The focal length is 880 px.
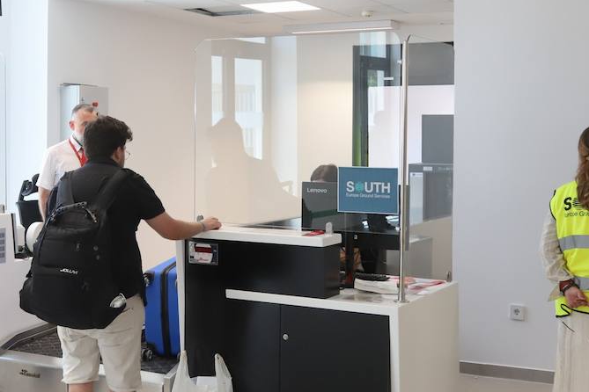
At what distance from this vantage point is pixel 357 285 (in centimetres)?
412

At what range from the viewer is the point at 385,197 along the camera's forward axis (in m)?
4.03

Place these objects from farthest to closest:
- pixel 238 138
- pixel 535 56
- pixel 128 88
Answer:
pixel 128 88
pixel 535 56
pixel 238 138

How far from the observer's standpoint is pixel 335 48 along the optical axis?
4.05 m

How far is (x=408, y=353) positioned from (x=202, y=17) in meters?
5.53

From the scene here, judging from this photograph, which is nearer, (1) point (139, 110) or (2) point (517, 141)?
(2) point (517, 141)

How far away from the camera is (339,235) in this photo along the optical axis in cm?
401

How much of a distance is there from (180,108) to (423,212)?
3558 mm

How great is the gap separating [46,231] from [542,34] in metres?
3.30

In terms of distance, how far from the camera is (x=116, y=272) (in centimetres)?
361

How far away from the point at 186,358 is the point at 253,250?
58cm

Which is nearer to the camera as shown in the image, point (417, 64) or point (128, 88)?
point (417, 64)

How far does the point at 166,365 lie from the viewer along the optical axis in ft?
14.9

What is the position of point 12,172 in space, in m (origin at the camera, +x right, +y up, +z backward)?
(-2.32, 0.19, -7.17)

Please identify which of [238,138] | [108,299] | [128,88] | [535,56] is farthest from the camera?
[128,88]

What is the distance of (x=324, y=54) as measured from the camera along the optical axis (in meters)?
4.12

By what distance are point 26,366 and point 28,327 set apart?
17.0 inches

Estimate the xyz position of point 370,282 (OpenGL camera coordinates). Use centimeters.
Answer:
(35, -39, -412)

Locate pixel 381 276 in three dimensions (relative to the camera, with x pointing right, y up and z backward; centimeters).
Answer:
(41, -38, -425)

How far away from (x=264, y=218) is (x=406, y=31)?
241 inches

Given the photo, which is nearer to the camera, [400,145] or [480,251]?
[400,145]

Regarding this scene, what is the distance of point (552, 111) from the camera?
5.40m

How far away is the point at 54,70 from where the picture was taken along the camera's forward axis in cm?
704
